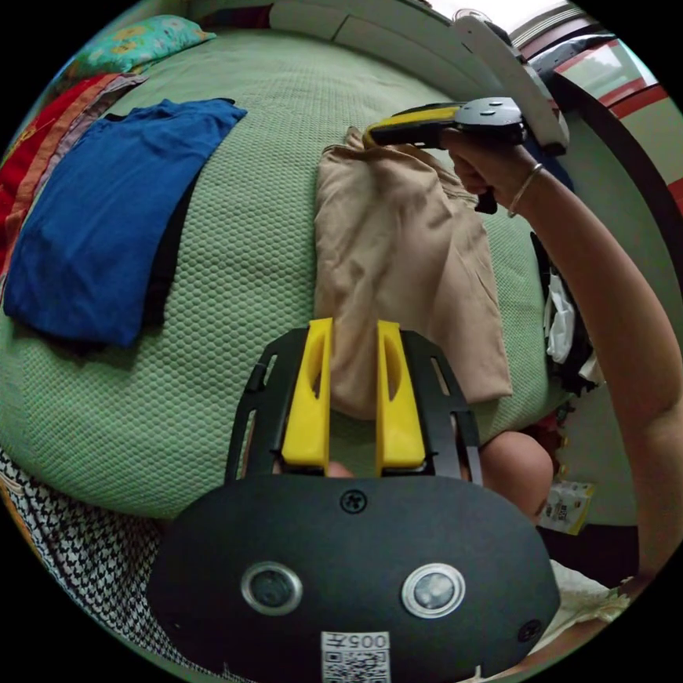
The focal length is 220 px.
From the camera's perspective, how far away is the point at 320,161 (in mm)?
239

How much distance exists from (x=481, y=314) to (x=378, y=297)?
7.53 inches

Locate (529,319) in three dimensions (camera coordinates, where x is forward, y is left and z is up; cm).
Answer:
(39.5, -43.8, 4.9)

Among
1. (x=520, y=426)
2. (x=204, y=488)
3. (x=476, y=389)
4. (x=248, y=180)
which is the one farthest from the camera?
(x=520, y=426)

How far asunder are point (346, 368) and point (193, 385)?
0.152 meters

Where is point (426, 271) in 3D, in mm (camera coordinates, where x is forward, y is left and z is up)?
(257, -108, 89)

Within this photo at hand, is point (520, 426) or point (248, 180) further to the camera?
point (520, 426)

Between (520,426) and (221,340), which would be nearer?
(221,340)

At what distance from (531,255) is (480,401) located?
1.710 ft

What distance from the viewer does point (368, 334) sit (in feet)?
0.717

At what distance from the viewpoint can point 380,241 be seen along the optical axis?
0.241 meters

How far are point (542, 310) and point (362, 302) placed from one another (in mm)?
549

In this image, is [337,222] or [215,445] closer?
[215,445]

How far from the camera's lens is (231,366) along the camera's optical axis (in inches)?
7.84

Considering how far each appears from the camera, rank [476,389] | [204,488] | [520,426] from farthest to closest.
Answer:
1. [520,426]
2. [476,389]
3. [204,488]

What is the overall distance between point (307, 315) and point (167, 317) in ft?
0.476

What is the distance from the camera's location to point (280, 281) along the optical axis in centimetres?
22.2

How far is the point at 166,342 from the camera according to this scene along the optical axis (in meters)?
0.176

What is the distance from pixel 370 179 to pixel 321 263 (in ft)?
0.488

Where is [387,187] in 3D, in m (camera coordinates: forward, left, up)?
(0.248, -0.059, 0.208)

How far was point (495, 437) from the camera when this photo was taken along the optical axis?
32.9cm

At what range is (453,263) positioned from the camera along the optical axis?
0.960 feet

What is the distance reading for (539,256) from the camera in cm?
46.4
